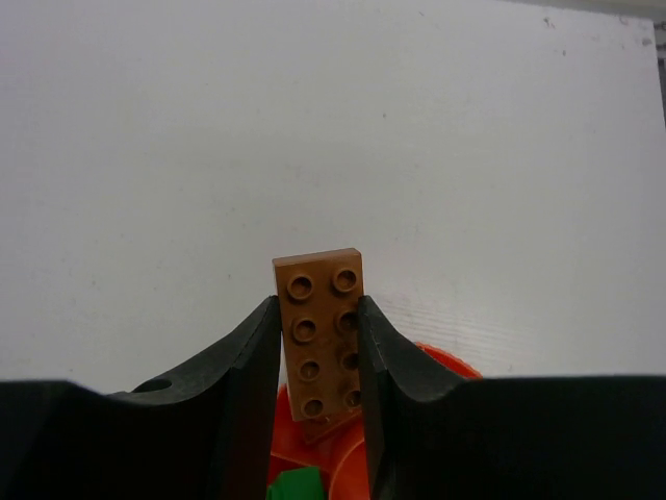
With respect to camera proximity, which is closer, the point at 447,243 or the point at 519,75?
the point at 447,243

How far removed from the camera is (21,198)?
356 mm

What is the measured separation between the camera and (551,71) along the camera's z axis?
0.404 m

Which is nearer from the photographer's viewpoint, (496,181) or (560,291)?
(560,291)

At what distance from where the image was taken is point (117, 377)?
1.007 ft

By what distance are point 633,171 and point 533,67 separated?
0.452 feet

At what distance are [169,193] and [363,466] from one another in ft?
0.907

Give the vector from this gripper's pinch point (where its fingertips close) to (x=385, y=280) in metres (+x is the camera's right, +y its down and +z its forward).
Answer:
(0.046, 0.003, 0.183)

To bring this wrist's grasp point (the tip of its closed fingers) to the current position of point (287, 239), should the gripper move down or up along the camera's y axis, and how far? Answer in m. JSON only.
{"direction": "up", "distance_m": 0.031}

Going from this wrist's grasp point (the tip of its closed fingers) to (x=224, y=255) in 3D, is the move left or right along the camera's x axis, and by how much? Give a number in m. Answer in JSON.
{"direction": "left", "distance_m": 0.086}

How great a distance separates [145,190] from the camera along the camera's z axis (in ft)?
1.177

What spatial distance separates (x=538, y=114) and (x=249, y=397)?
1.323ft

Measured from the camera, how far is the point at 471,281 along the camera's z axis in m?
0.331

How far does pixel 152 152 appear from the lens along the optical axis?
1.218ft

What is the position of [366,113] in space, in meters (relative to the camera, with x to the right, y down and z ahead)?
(0.030, -0.131, 0.385)

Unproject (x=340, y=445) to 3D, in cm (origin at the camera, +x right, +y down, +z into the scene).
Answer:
(0.3, 9.1, 19.3)

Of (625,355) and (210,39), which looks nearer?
(625,355)

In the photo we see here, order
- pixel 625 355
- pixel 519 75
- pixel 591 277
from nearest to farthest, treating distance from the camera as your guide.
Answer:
pixel 625 355
pixel 591 277
pixel 519 75

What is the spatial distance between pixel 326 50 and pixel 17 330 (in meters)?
0.369

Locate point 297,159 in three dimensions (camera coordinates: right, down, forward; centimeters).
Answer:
(-3.4, -8.3, 36.8)

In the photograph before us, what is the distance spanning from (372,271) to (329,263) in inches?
7.60

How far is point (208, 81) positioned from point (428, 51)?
220 mm

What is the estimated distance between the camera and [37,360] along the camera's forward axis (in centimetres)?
31.1

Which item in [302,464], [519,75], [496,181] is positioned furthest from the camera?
[519,75]

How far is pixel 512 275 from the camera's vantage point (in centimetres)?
33.3

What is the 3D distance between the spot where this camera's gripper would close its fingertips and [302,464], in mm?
103

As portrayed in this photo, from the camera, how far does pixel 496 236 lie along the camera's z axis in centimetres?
34.4
